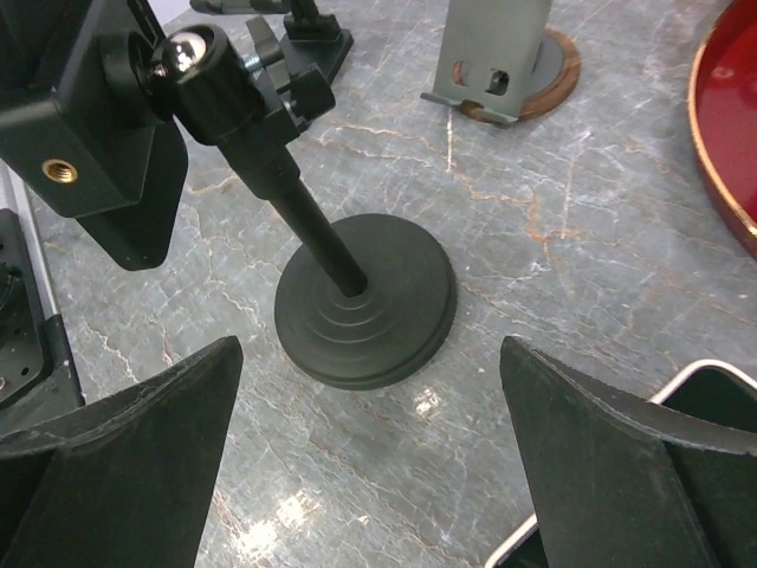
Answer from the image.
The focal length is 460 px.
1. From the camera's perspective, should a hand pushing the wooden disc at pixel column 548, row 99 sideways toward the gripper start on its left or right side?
right
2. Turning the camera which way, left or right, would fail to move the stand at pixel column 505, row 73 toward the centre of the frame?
left
